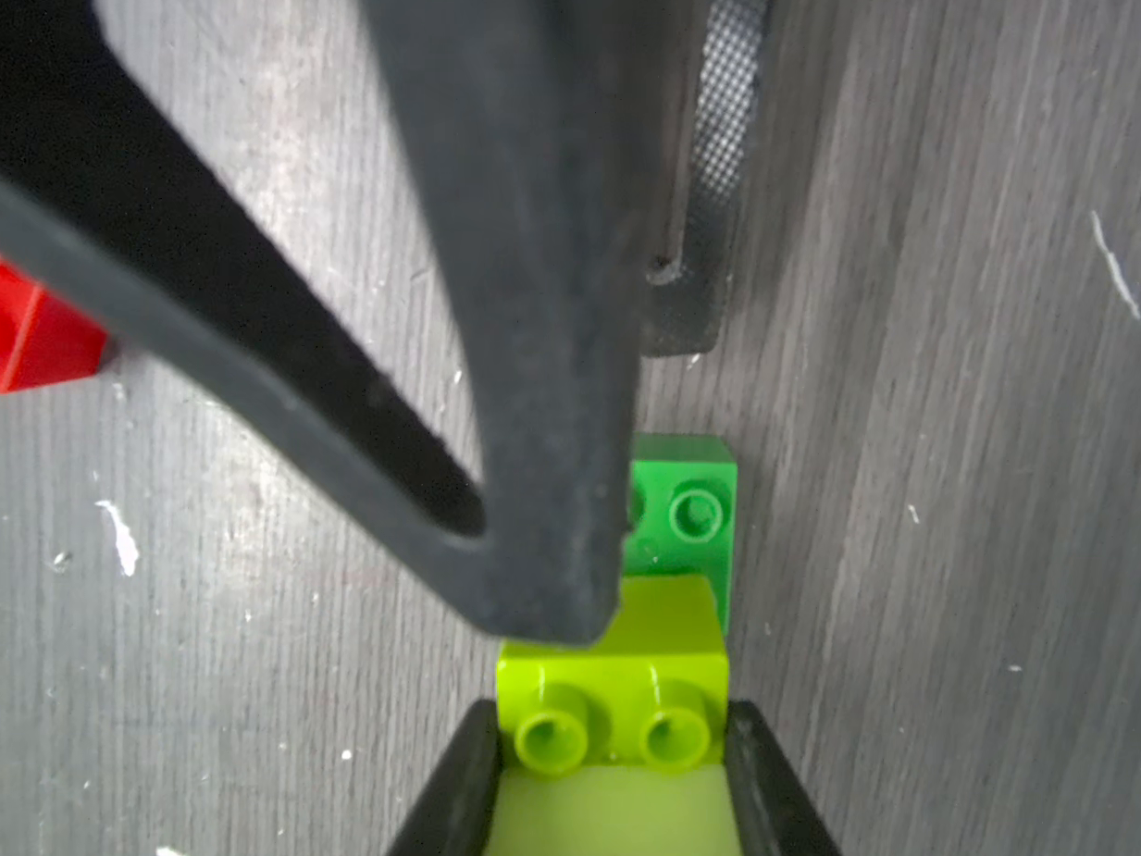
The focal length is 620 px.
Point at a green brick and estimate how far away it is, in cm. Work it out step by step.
Pixel: (627, 701)
Edges: (496, 683), (728, 670)
Apparent span = sqrt((728 - 496)^2 + (683 - 670)^2) = 232 px
Real span: about 3.1 cm
Distance from the camera = focal length * real span / apparent span = 620 * 3.1 / 232 = 8.3 cm
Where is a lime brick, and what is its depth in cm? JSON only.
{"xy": [615, 848], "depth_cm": 7.5}
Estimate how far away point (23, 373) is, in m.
0.111
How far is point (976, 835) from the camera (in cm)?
14.5
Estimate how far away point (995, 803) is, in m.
0.144
